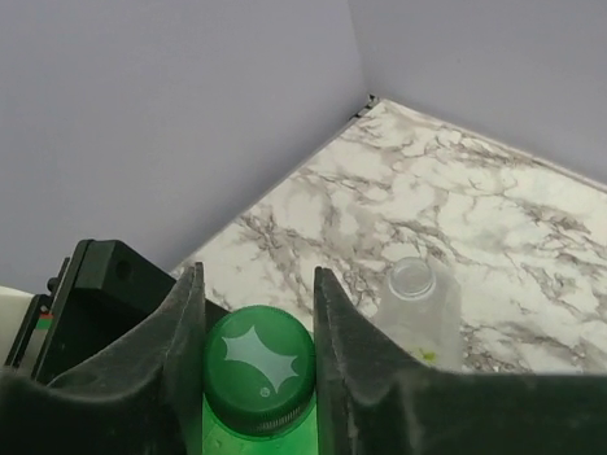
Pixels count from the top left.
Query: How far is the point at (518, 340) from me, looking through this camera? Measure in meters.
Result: It's about 0.616 meters away.
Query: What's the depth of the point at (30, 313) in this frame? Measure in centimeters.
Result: About 17.5 centimeters.
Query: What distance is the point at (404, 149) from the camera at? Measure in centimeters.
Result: Around 86.6 centimeters.
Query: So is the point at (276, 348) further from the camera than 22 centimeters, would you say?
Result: no
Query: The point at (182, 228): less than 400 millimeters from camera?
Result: no
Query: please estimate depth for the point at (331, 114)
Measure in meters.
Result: 0.960 meters, roughly.
